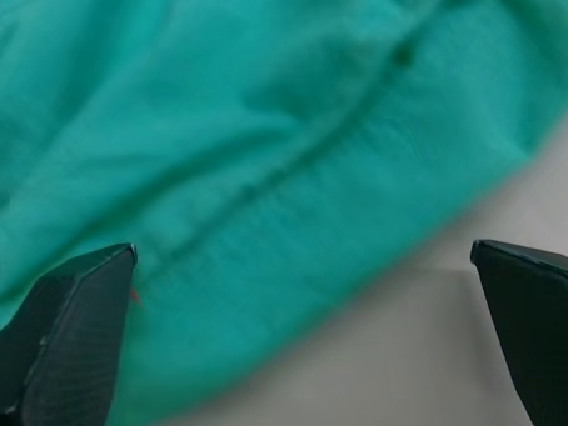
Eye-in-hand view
**So how much further back is point (x=90, y=110) than point (x=549, y=280), then, in inches?**
Around 0.9 inches deeper.

**For the teal cloth seen at (x=225, y=131) and point (x=108, y=362), how much farther from the camera is the first, in inches?**
Approximately 0.8 inches.

**Estimate the distance that separates point (x=90, y=110) and the teal cloth seen at (x=225, y=131). Use inches.**
It comes to 1.1 inches.

**how far away is point (x=429, y=169) from the camera in this shot
Use inches.**
Estimated at 3.8 inches.

**Can you estimate how far point (x=320, y=63) is from point (x=29, y=141), in inches?**
The distance is about 2.5 inches.

**Say how far point (x=338, y=249) is from point (x=429, y=169). Use inches.**
About 0.9 inches apart.

**Distance from camera to point (x=320, y=63): does it exceed 2 inches?**
Yes

